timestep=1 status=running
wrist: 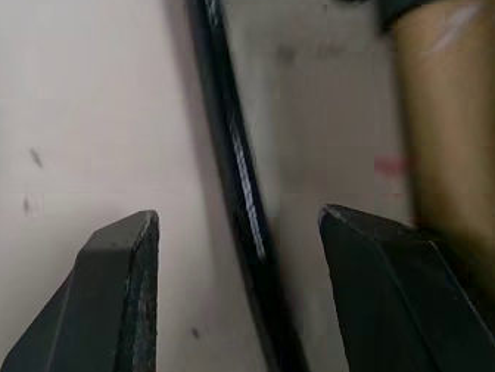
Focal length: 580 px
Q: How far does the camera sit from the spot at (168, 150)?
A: About 12.7 centimetres
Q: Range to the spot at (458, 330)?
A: About 6.7 centimetres
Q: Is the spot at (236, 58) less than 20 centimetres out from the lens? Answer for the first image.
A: Yes
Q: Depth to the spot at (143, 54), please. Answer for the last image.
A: About 12.9 centimetres
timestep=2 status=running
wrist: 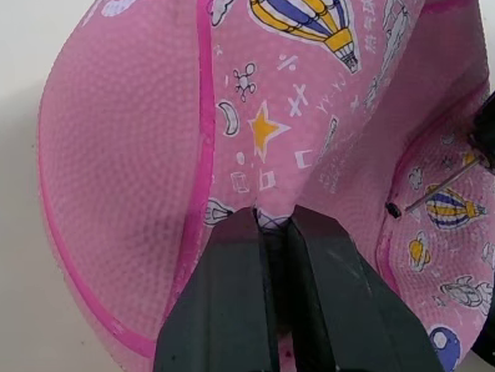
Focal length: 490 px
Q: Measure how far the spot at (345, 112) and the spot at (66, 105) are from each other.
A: About 7.0 centimetres
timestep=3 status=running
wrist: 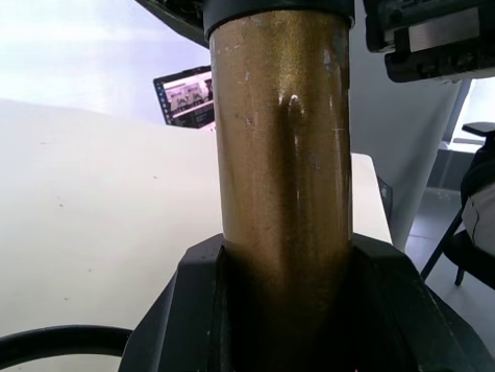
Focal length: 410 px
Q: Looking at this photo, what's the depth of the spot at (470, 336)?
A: About 6.0 centimetres
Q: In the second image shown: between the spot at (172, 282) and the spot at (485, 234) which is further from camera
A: The spot at (485, 234)
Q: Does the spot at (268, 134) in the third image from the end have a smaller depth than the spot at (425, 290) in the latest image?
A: No
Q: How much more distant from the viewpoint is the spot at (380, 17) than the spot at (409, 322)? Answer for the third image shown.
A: About 5.6 centimetres
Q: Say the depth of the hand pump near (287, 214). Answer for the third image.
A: About 7.4 centimetres
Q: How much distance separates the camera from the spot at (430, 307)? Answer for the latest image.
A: About 6.4 centimetres
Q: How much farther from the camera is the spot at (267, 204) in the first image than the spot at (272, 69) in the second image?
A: 2.6 centimetres
